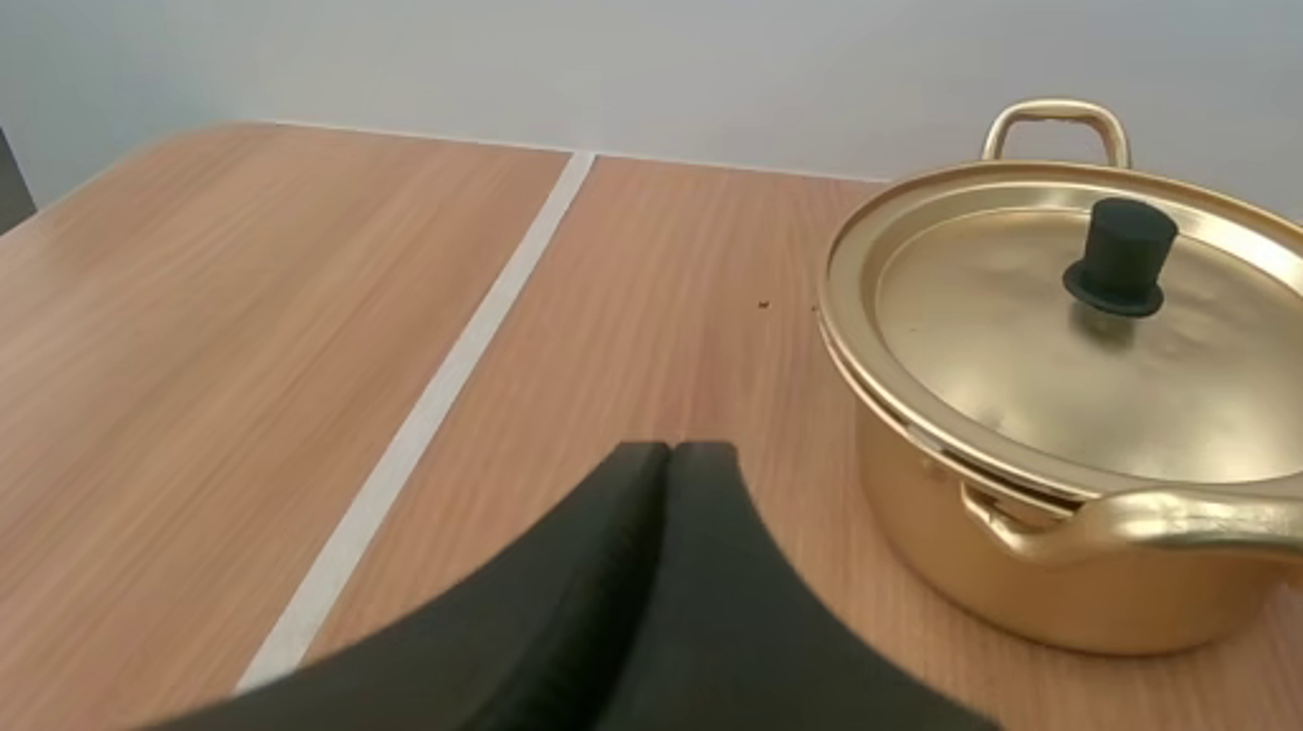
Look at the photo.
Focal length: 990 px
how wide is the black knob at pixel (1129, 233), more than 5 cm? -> nope
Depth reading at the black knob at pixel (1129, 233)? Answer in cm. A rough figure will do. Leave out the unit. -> 26
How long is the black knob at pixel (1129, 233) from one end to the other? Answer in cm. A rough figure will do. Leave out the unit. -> 3
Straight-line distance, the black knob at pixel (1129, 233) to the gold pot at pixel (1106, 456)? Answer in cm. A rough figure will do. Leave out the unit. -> 6
